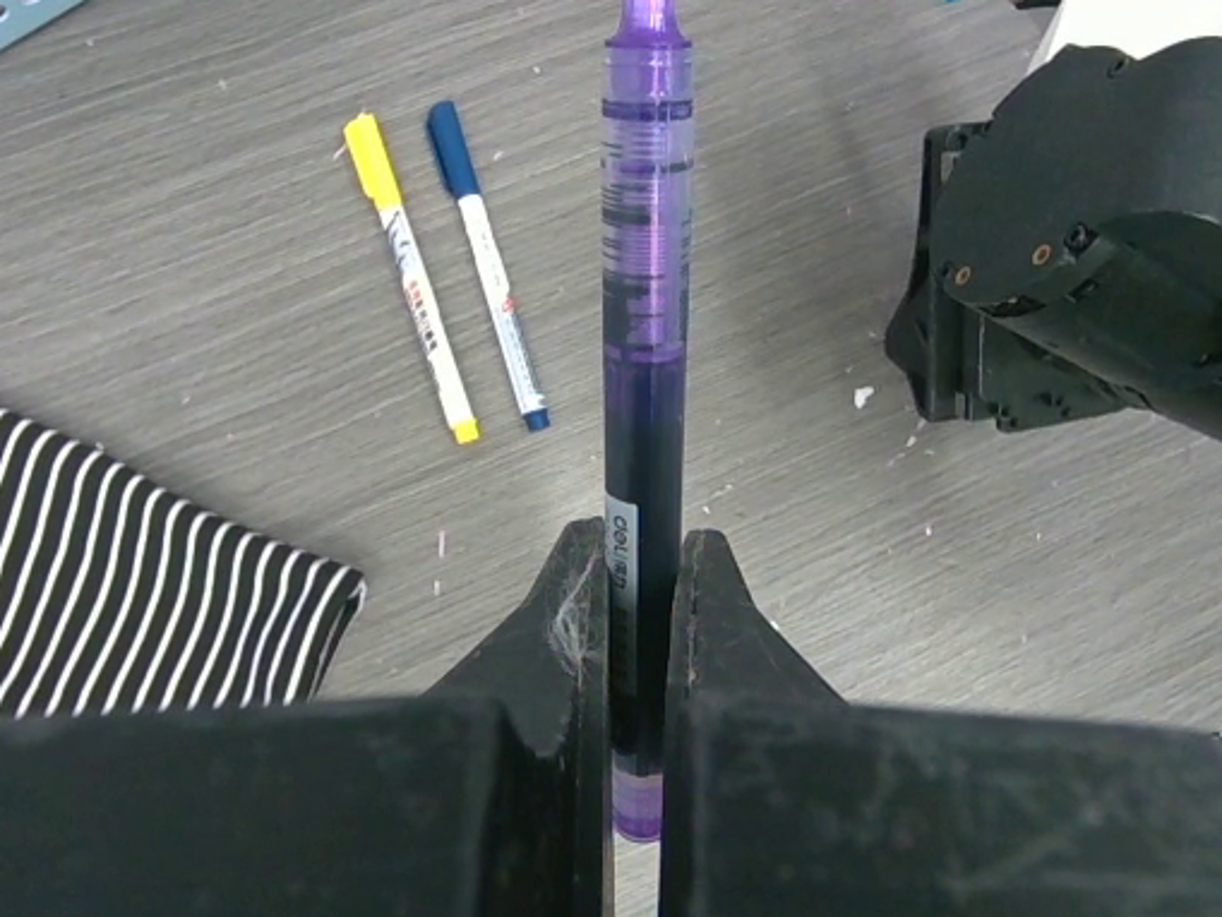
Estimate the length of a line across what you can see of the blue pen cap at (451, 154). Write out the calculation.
Real size ≈ 3.9 cm
Edge pixels: (437, 105), (464, 195)
Apparent size = √((464 - 437)² + (195 - 105)²) = 94 px
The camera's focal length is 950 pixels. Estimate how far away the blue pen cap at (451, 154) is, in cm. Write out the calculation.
Depth = focal length × real size / apparent size = 950 × 3.9 / 94 = 39.4 cm
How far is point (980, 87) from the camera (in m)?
0.423
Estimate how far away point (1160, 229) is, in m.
0.164
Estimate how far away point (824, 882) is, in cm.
3.4
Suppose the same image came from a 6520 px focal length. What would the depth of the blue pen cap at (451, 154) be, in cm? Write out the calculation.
Depth = focal length × real size / apparent size = 6520 × 3.9 / 94 = 270.5 cm
